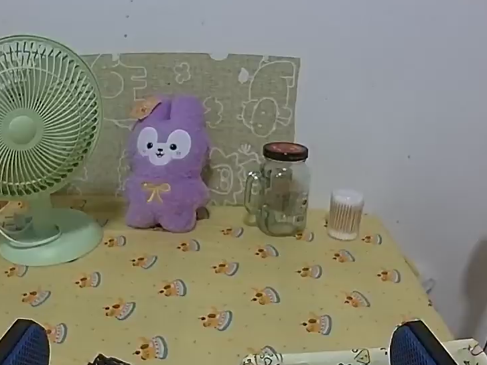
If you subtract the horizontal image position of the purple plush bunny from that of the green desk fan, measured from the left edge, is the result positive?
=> no
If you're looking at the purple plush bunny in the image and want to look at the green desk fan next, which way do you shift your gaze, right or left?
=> left
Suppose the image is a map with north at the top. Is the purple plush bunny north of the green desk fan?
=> no
